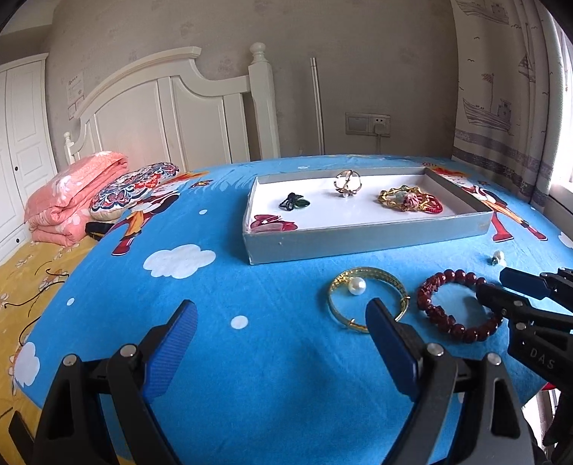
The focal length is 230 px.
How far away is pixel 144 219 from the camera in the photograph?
34.1cm

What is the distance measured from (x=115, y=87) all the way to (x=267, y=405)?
1.426 meters

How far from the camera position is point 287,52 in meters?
0.708

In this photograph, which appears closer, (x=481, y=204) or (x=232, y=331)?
(x=232, y=331)

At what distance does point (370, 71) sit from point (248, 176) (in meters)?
0.675

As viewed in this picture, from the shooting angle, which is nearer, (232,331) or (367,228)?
(232,331)

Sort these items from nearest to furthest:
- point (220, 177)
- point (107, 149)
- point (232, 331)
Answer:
point (232, 331) < point (220, 177) < point (107, 149)

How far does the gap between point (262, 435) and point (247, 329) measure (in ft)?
0.256

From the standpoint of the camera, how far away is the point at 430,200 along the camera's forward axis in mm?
292

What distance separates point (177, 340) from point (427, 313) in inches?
6.32

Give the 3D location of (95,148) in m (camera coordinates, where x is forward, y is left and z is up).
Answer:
(1.021, 1.178, 0.535)

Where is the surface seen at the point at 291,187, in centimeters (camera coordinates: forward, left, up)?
(34.8, -0.7, 6.7)

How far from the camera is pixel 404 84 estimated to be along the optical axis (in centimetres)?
68.0

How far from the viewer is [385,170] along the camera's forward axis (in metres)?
0.350

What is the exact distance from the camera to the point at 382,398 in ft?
0.325

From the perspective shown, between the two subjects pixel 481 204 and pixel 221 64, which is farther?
pixel 221 64

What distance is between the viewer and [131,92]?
0.818 metres

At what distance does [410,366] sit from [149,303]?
205mm

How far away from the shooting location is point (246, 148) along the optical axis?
89.4cm

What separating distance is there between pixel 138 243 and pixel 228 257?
0.151 metres

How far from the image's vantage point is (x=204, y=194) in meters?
0.398

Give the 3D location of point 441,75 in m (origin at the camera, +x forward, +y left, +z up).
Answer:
(0.611, -0.613, 0.623)

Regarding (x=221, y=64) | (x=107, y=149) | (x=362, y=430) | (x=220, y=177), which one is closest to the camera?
(x=362, y=430)
